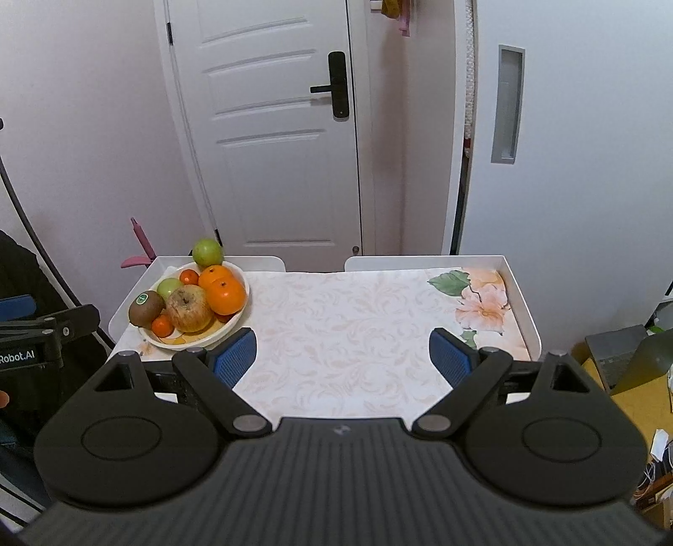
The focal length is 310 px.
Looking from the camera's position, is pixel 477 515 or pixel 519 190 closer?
pixel 477 515

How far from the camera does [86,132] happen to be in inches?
27.17

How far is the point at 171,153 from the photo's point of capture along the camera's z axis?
1.20m

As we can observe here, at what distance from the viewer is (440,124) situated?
0.52 metres

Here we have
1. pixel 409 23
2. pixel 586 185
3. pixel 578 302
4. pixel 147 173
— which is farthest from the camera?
pixel 147 173

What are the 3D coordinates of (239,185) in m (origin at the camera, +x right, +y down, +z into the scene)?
(-0.477, -0.354, 1.379)

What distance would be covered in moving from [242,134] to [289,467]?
1378 mm

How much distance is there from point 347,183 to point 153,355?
1097 millimetres

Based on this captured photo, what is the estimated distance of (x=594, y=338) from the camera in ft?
2.25

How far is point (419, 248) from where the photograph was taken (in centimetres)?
90.6

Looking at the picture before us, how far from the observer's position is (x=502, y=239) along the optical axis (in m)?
0.54

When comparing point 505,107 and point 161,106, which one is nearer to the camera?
point 505,107

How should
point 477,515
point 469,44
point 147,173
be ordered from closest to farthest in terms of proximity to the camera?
point 477,515, point 469,44, point 147,173

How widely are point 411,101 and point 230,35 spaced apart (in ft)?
2.55

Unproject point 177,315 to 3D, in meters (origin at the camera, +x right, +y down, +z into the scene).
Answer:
(-0.231, 0.076, 0.393)

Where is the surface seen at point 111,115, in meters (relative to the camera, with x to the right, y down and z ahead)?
(-0.808, -0.514, 0.791)

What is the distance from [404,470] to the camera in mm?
44

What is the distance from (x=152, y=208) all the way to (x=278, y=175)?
1.876ft

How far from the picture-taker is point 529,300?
2.105 feet

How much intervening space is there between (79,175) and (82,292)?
0.37 meters

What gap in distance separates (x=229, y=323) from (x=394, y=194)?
108.6 cm

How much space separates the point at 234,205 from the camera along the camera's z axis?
144.7 cm

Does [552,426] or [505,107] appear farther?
[505,107]
